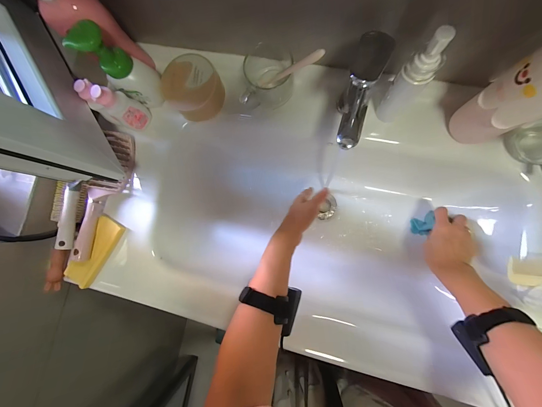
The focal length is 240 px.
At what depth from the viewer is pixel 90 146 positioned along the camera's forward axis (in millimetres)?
353

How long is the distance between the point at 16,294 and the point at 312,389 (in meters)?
0.563

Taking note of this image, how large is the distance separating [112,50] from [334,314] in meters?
0.601

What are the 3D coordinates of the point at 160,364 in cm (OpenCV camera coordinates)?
(-48.4, 70.2, 104.4)

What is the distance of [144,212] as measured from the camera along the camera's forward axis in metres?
0.473

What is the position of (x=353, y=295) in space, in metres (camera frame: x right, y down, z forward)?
(0.169, 0.188, 0.488)

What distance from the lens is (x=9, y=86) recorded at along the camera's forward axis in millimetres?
340

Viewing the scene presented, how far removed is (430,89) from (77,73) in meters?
0.637

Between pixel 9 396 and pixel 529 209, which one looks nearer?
pixel 529 209

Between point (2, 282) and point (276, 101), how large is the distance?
553 millimetres

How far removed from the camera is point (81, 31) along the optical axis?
0.331 metres

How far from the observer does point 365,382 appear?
0.514 meters

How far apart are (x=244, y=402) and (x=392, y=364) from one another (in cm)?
28.2

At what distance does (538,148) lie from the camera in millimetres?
387

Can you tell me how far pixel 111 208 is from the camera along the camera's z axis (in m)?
0.474

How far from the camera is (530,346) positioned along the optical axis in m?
0.264

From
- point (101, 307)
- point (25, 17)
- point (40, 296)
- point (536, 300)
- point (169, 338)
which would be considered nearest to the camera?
point (536, 300)

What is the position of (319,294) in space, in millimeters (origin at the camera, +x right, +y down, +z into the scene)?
(98, 186, 486)

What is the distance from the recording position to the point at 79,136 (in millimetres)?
345

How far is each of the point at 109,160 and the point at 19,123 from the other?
112 millimetres

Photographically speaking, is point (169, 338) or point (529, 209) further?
point (169, 338)

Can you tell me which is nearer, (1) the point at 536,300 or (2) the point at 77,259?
(1) the point at 536,300

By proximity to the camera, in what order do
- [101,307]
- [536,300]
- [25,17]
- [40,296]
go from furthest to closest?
[101,307] > [40,296] > [25,17] > [536,300]
